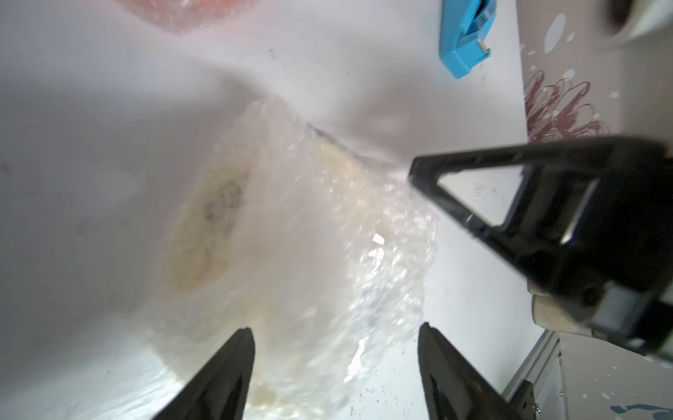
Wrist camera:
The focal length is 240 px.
- Where along the depth axis is the blue tape dispenser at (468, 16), counting from the camera?
- 28.1 centimetres
- Where do I need to move, side to side and up and down, to be pointing at the blue tape dispenser?
- right 15.9 centimetres / up 15.1 centimetres
